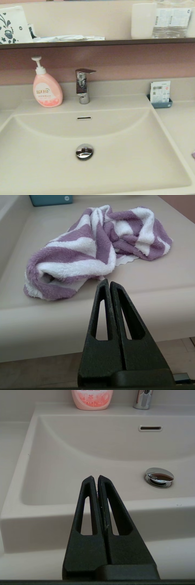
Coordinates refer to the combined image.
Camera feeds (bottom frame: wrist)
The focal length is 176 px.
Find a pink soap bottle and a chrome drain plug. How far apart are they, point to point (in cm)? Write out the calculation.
Pink soap bottle: pixel (92, 400), depth ≈ 44.6 cm
Chrome drain plug: pixel (159, 477), depth ≈ 41.6 cm
Gap across the image ≈ 25.5 cm
Depth gap = 44.6 − 41.6 = 3.0 cm
Distance = √(gap across the image² + depth gap²) = √(25.5² + 3.0²) = 25.7 cm
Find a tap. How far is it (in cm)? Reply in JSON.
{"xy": [143, 399], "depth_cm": 47.9}
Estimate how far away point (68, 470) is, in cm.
39.2
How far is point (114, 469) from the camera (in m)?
0.45
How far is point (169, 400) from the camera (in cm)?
53.5
